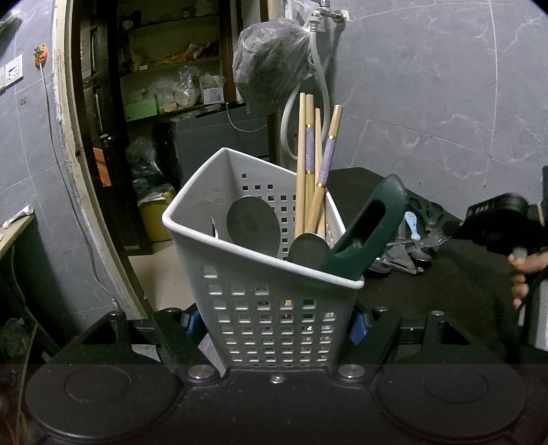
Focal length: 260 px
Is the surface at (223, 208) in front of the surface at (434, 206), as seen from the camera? yep
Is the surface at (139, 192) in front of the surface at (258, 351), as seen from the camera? nope
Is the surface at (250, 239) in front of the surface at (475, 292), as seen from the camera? yep
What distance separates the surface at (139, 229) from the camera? 158.2 cm
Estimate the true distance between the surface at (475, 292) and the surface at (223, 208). 33.9 cm
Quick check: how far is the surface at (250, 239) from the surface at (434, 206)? 46.7 cm
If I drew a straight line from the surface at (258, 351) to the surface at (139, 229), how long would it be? 173.1 cm
